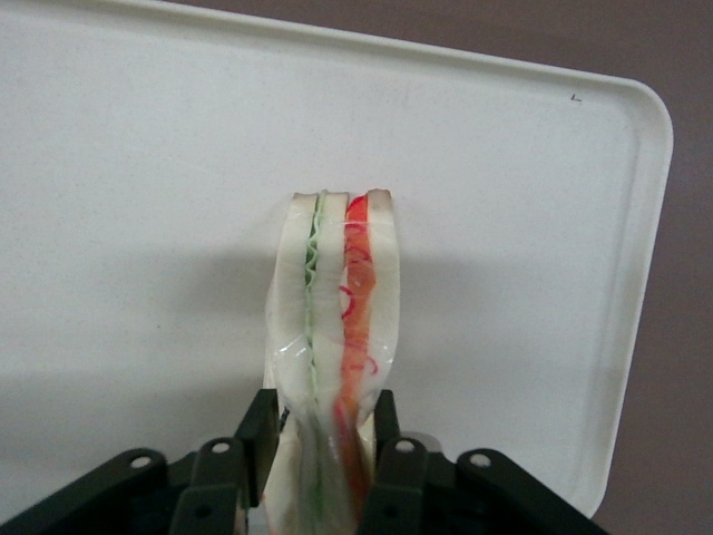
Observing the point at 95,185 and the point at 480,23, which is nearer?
the point at 95,185

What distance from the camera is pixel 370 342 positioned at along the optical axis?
14.8 cm

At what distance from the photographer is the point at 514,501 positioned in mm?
94

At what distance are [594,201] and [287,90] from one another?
0.17 metres

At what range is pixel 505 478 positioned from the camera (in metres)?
0.10

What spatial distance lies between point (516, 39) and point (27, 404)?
0.28m

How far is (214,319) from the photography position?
0.20 m

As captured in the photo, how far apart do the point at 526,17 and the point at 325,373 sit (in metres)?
0.19

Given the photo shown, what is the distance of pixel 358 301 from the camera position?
15.2 cm

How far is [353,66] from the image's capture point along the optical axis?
7.74 inches

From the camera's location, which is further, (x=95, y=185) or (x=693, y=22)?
(x=693, y=22)

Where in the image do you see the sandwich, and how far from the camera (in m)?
(334, 301), 0.152 m

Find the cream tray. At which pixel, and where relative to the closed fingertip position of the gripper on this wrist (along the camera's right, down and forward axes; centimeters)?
(134,167), offset (-8.5, -9.8, 2.2)

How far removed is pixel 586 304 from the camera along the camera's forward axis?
0.789 ft

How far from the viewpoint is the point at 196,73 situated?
183 millimetres

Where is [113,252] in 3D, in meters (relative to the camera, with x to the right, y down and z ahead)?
(-0.109, -0.009, 0.189)

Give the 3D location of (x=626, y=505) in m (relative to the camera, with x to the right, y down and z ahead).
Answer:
(0.168, 0.146, 0.270)

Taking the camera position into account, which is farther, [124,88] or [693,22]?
[693,22]

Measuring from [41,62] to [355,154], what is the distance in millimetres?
132
